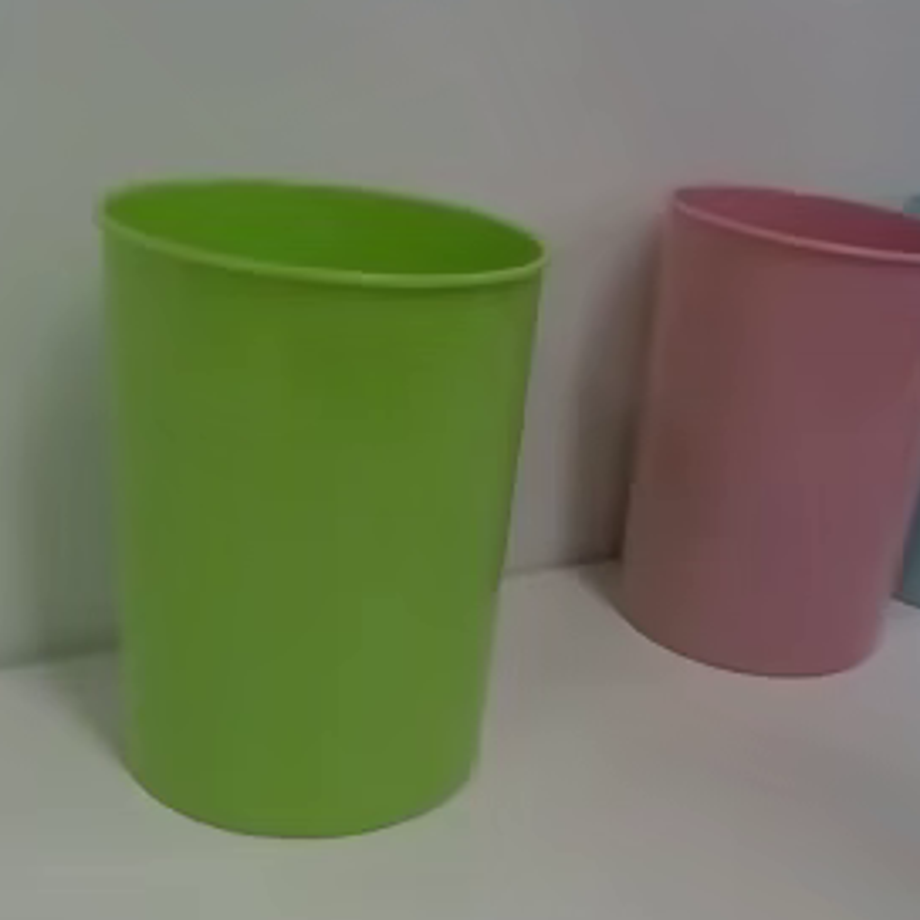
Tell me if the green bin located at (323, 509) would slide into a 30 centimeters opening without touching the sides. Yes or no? Yes
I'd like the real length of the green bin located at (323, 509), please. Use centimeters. 26.1 centimeters
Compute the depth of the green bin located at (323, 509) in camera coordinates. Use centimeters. 44.4 centimeters
